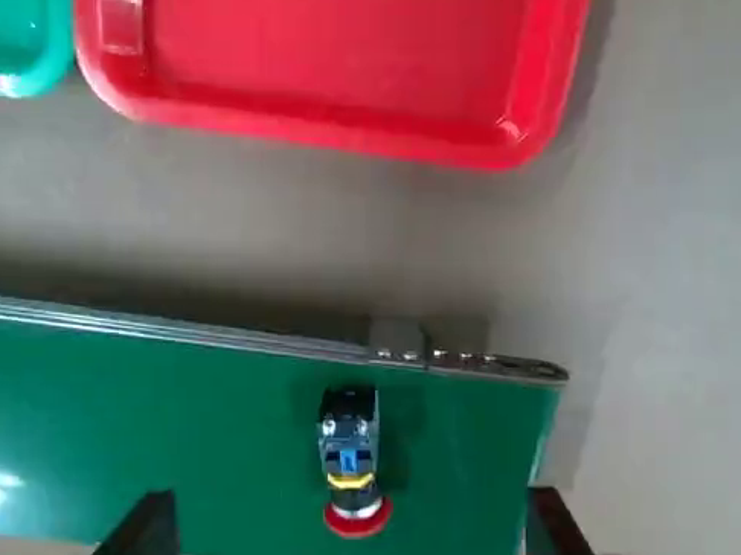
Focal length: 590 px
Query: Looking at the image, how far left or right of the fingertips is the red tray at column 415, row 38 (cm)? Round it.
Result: Right: 2 centimeters.
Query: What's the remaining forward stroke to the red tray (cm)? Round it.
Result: 20 centimeters.
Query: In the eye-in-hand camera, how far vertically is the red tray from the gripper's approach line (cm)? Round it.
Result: Up: 17 centimeters.
